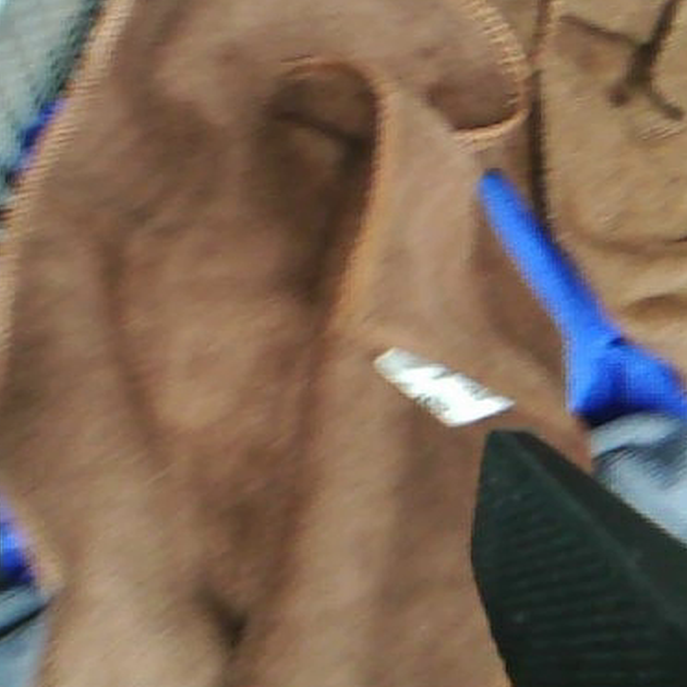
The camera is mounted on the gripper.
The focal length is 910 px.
If the photo were rotated 360 degrees, which side would the towel located at (x=237, y=228) end up on, left or right?
Answer:
left
Suppose the robot wants the towel located at (x=237, y=228) to leave its view as fast as possible. Should it rotate the camera left or right?
Answer:
right
